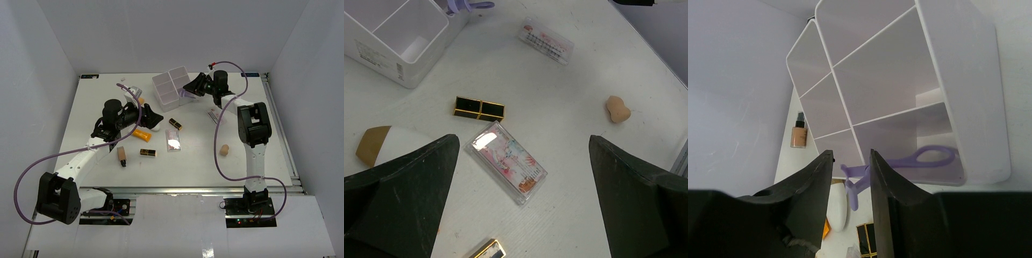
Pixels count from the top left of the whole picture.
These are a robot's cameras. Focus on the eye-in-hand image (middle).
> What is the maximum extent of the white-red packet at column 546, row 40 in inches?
4.7
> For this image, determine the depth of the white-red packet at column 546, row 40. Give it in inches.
19.8
